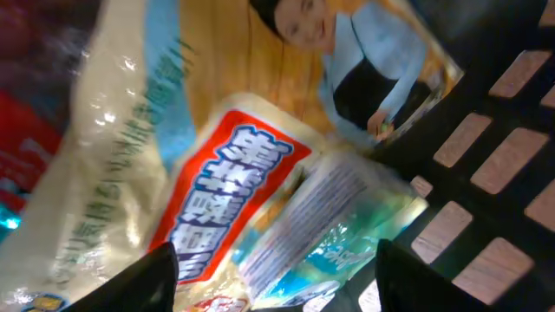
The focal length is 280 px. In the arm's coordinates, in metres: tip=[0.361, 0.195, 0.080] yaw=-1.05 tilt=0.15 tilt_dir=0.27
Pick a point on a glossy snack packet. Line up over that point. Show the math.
Glossy snack packet: at (235, 174)
Going straight down, the gripper lands at: (274, 218)
Offset right in the image ≈ -0.014 m
Offset up in the image ≈ 0.024 m
Image right, in the arm's axes = (cos(yaw), sin(yaw)) = (cos(-1.05), sin(-1.05)) = (0.498, -0.867)
Image up, in the arm's axes = (-sin(yaw), cos(yaw)) = (0.867, 0.498)
Move = offset right × image right + offset up × image up = -0.014 × (0.498, -0.867) + 0.024 × (0.867, 0.498) = (0.014, 0.024) m
Goal = tip + move = (0.361, 0.195) + (0.014, 0.024) = (0.375, 0.219) m
Distance to move = √(0.014² + 0.024²) = 0.028 m
Already lined up (within 0.02 m)? 0.028 ≥ 0.02, so no
